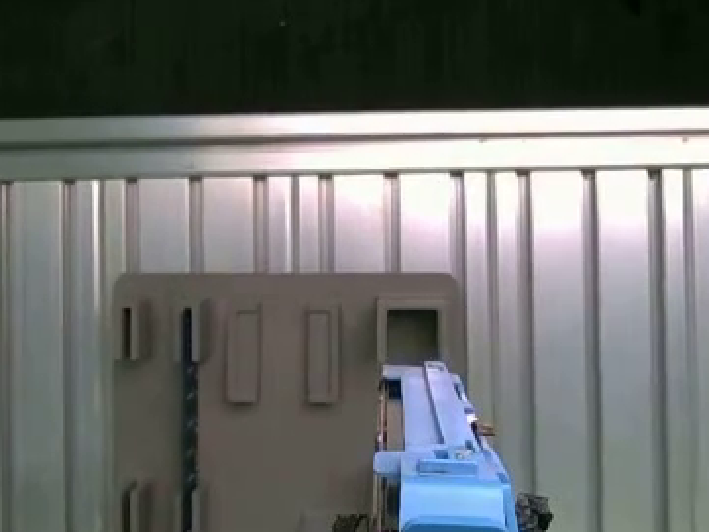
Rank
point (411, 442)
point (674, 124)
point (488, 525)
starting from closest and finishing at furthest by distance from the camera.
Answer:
point (488, 525) → point (411, 442) → point (674, 124)

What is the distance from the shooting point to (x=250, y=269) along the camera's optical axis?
0.47 metres

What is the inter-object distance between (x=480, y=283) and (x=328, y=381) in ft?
0.35

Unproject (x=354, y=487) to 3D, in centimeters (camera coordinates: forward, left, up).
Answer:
(46.8, 0.0, -13.1)

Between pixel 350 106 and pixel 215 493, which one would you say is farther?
pixel 350 106

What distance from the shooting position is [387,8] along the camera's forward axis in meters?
1.27

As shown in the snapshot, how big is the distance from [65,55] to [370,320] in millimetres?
1045

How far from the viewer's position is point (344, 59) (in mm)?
1275

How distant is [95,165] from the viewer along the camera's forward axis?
1.571 ft

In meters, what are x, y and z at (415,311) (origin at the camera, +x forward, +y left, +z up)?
(0.452, -0.035, -0.026)

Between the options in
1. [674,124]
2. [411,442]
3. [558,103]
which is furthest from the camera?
[558,103]

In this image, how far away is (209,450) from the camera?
471 millimetres

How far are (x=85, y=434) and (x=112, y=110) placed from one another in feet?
3.04

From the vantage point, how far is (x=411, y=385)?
0.767 ft

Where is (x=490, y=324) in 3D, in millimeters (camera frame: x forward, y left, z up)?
(469, -82, -35)

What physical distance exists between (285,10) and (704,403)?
1012 mm

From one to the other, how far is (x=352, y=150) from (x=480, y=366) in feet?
0.50

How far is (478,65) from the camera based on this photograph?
49.76 inches

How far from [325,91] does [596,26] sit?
461 millimetres

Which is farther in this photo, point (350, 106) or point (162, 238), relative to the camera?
point (350, 106)

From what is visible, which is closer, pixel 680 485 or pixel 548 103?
pixel 680 485

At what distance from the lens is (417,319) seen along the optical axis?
46.1 centimetres

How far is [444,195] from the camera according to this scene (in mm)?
468
